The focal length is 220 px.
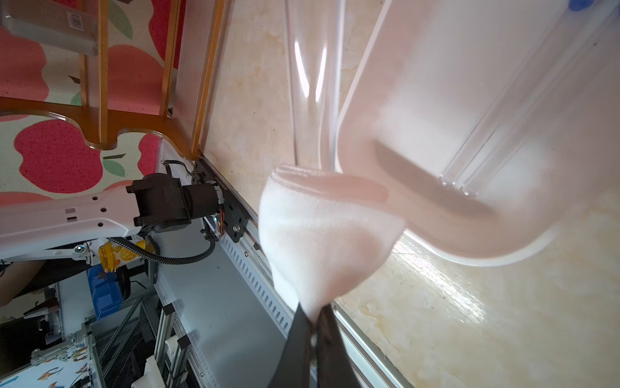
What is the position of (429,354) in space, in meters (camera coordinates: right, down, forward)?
(0.129, 0.170, 0.237)

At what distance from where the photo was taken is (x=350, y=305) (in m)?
0.291

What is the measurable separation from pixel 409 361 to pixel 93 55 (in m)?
0.604

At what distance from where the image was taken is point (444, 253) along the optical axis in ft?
0.522

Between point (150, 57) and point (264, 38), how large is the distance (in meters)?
0.352

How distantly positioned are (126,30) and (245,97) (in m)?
0.330

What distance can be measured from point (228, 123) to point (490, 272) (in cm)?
43.0

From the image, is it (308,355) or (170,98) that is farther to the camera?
(170,98)

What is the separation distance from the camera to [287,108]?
32.1 cm

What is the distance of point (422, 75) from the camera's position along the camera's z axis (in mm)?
211

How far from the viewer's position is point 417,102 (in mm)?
215

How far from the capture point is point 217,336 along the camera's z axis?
53.0cm

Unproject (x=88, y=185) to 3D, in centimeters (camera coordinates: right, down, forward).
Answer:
(-58.2, -0.5, 56.6)

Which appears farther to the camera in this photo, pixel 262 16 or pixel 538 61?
pixel 262 16

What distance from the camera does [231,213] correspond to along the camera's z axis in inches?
16.59

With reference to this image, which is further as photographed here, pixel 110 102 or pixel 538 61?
pixel 110 102

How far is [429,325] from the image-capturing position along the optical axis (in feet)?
0.765
